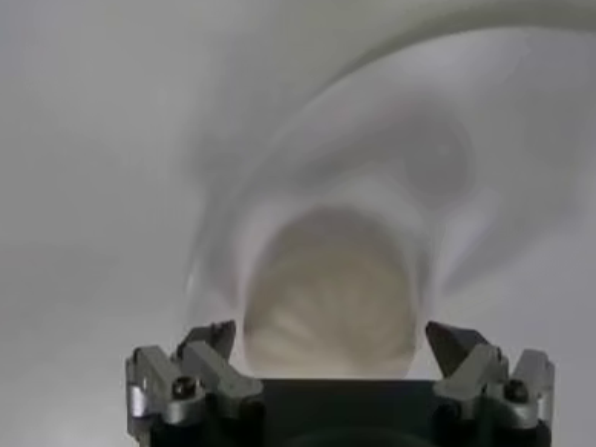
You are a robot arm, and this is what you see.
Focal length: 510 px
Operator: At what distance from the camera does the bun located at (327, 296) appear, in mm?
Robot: 235 mm
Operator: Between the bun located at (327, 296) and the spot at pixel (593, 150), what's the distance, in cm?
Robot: 14.3 cm
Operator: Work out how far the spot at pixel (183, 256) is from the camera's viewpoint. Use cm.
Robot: 26.0 cm
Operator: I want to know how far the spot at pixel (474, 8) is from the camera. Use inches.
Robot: 9.6 in
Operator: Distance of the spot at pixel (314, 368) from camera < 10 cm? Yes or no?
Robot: No
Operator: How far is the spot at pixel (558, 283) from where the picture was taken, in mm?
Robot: 246 mm
